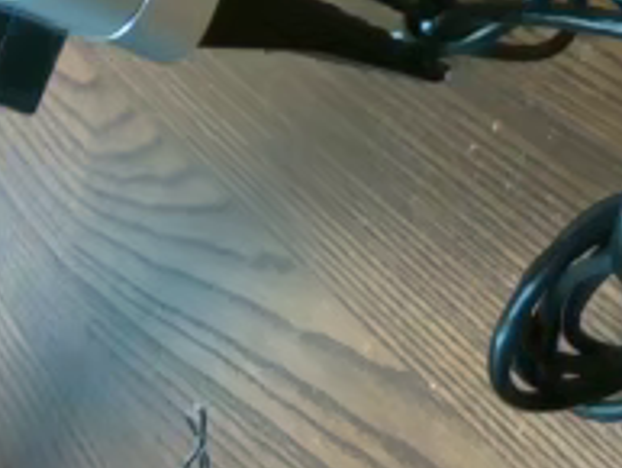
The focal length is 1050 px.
### In this picture, how far from the camera is the surface at [298, 43]?
From the lens, the surface at [298, 43] is about 21.0 centimetres away.

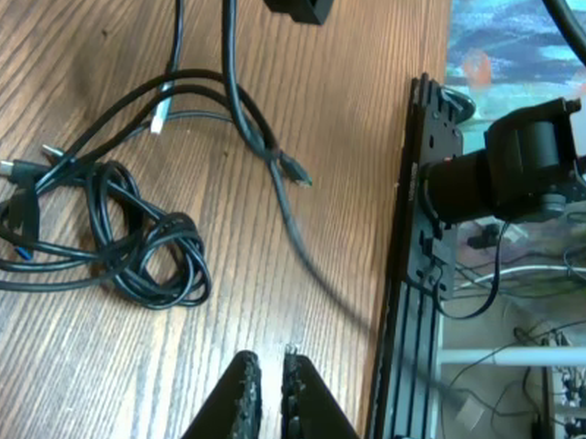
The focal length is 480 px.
### In this picture, how far from the camera is the surface at [10, 253]?
From the lens, the surface at [10, 253] is about 25.9 centimetres away.

